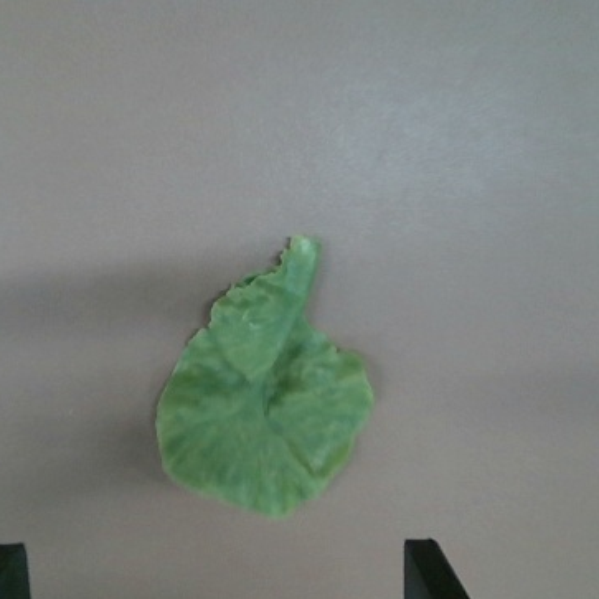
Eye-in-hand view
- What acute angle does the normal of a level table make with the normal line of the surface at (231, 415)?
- About 3°
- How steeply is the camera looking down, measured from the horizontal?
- About 82°
